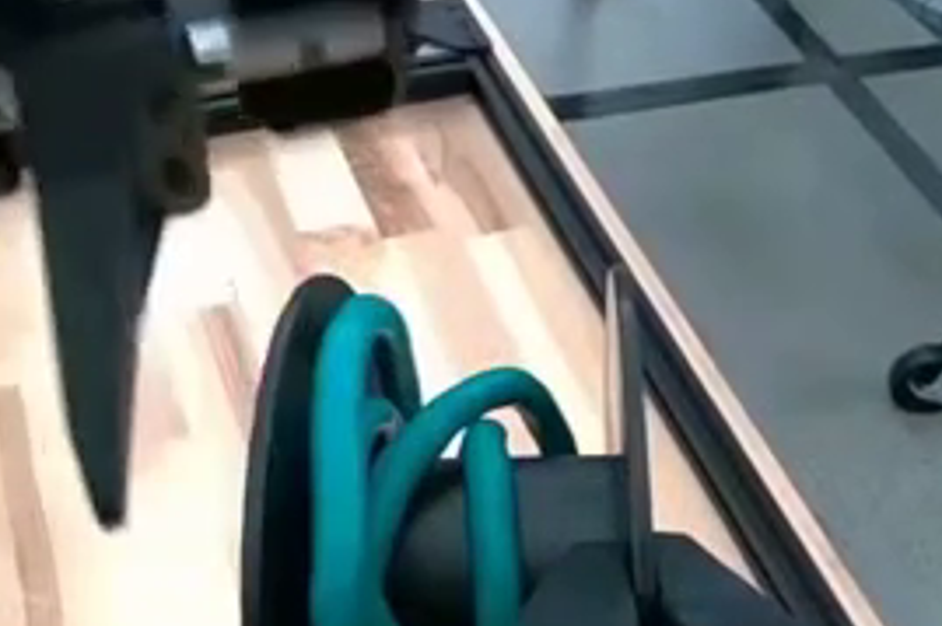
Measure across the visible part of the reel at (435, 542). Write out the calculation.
True size ≈ 3.9 cm
Opposite edges: (244, 547), (650, 538)
Size in the image = √((650 - 244)² + (547 - 538)²) = 406 px
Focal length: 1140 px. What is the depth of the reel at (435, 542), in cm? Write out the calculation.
Distance from the camera = focal length · true size / size in the image = 1140 · 3.9 / 406 = 11.0 cm
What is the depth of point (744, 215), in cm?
191.2
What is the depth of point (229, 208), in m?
0.660
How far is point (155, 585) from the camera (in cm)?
50.4
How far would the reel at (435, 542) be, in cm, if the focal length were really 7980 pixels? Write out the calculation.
Distance from the camera = focal length · true size / size in the image = 7980 · 3.9 / 406 = 76.7 cm
